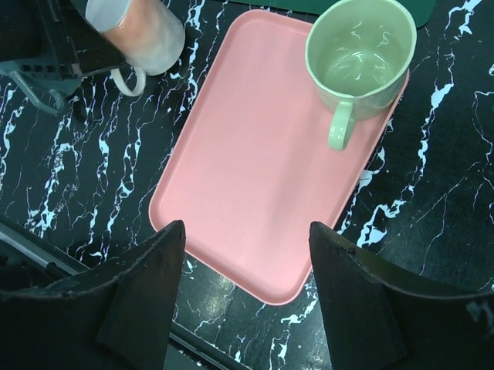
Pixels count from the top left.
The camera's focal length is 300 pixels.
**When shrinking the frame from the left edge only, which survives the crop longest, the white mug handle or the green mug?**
the green mug

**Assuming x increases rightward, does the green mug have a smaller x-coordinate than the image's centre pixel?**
no

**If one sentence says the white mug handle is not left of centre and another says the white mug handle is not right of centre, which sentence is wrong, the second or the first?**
the first

